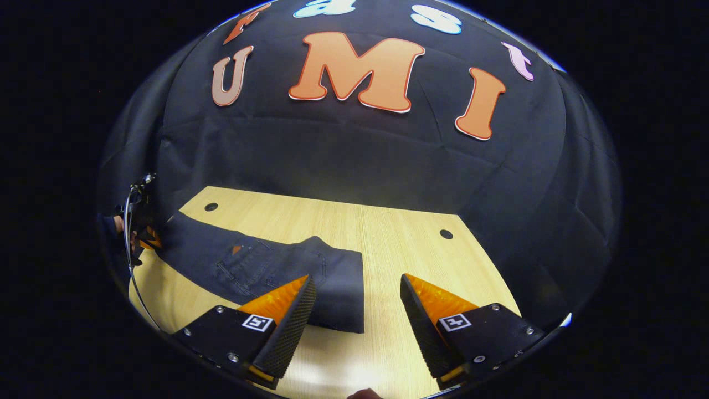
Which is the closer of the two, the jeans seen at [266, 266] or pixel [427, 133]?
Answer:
Closer: the jeans seen at [266, 266]
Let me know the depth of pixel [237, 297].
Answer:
Estimated at 25.3 cm.
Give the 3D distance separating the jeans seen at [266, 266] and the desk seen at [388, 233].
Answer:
Around 38.3 cm.
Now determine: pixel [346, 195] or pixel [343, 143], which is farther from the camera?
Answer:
Probably pixel [346, 195].
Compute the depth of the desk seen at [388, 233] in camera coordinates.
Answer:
About 56.6 cm.
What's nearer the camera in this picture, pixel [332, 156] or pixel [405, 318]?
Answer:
Pixel [405, 318] is the nearer one.
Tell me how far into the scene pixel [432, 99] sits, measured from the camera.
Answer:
The depth is 40.9 cm.
